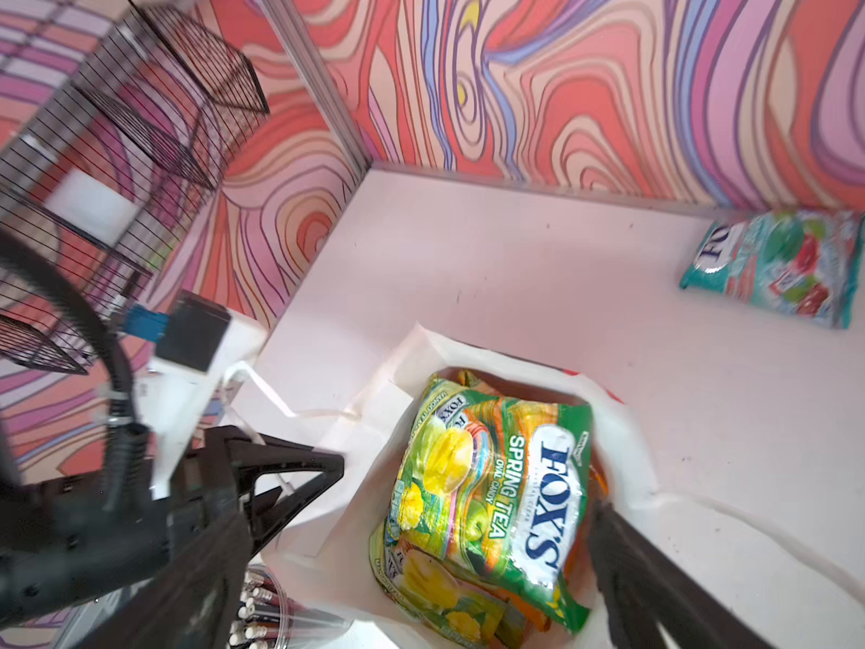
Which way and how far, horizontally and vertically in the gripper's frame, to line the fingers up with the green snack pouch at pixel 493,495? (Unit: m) 0.056 meters to the right / 0.119 meters down
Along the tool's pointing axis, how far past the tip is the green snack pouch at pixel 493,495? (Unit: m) 0.107 meters
